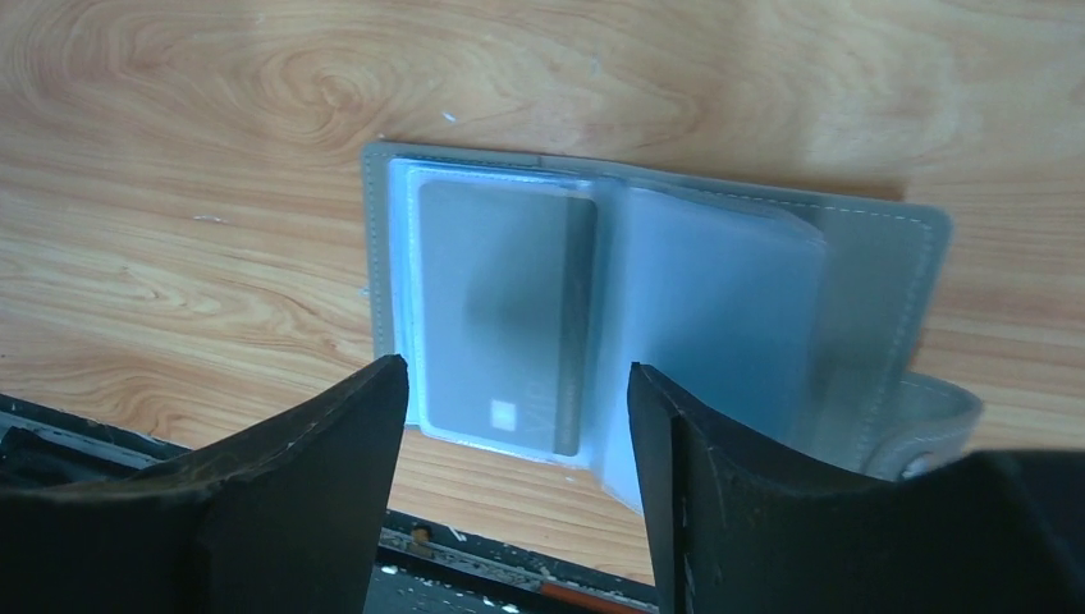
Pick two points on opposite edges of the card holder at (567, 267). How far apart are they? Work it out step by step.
True span ~ 16.2 cm
Opposite edges: (372, 312), (906, 360)
Apparent span = sqrt((906 - 372)**2 + (360 - 312)**2) = 536 px
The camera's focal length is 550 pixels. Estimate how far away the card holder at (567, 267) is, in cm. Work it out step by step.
Distance = focal length * true span / apparent span = 550 * 16.2 / 536 = 16.6 cm
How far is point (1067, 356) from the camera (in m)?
0.136
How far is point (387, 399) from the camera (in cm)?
13.1
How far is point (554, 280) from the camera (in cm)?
15.8
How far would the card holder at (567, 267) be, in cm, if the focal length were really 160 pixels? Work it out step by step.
Distance = focal length * true span / apparent span = 160 * 16.2 / 536 = 4.8 cm
